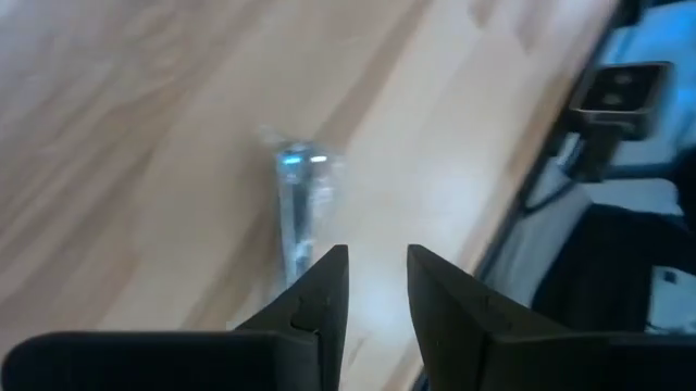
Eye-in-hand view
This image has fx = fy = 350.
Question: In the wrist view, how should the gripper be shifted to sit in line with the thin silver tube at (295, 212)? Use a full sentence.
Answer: In its own frame, the gripper should go toward the thin silver tube at (295, 212) by 1.3 inches to the left and 0.0 inches up.

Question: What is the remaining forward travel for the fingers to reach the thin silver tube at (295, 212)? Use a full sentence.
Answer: The gripper's remaining advance to be level with the thin silver tube at (295, 212) is 1.5 inches.

